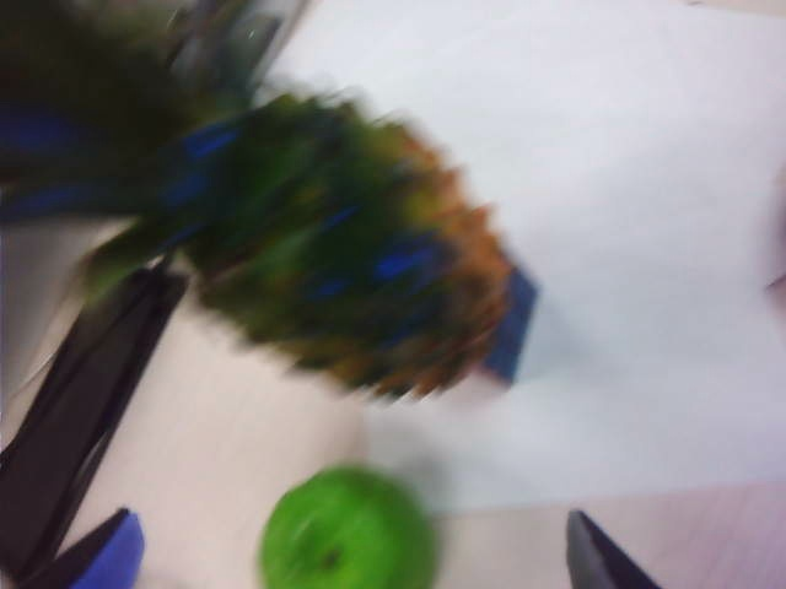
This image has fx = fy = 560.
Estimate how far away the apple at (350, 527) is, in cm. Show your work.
True size ≈ 7.6 cm
Endpoints: (264, 527), (432, 527)
Size in the image = 432 - 264 = 168 px
Distance = focal length × true size / size in the image = 560 × 7.6 / 168 = 25.3 cm
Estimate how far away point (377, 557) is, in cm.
22.9
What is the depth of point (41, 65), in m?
0.098
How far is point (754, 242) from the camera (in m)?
0.257
